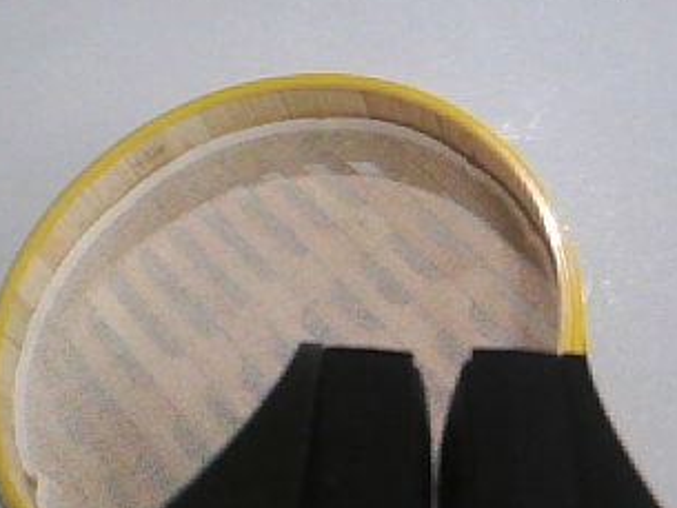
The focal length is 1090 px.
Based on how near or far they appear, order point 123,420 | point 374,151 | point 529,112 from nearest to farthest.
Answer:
point 123,420 → point 374,151 → point 529,112

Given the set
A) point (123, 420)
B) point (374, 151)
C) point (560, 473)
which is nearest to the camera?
point (560, 473)

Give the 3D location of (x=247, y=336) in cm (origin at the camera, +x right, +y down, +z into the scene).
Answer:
(-3.6, 3.2, 44.1)

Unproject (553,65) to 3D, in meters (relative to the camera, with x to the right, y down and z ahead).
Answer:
(0.102, -0.090, 0.506)

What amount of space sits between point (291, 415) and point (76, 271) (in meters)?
0.377

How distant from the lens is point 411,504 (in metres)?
0.089

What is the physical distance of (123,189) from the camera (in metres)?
0.466

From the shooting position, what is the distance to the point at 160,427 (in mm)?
430

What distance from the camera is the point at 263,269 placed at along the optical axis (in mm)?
454

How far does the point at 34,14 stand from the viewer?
1.958ft

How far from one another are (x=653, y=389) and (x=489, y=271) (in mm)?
78

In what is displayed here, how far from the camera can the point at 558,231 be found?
38.7cm

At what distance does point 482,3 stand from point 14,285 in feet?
0.848

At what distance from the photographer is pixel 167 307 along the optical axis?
0.456m

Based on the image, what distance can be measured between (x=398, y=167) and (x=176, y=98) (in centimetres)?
14.3

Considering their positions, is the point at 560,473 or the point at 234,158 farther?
the point at 234,158

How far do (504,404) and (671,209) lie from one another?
37.3 cm

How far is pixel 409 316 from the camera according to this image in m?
0.428

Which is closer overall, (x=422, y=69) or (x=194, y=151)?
(x=194, y=151)

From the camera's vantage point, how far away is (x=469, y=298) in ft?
1.393

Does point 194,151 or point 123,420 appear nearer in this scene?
point 123,420

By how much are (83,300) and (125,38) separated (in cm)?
17.2

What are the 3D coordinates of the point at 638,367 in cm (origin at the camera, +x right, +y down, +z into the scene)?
(11.8, 4.5, 42.4)
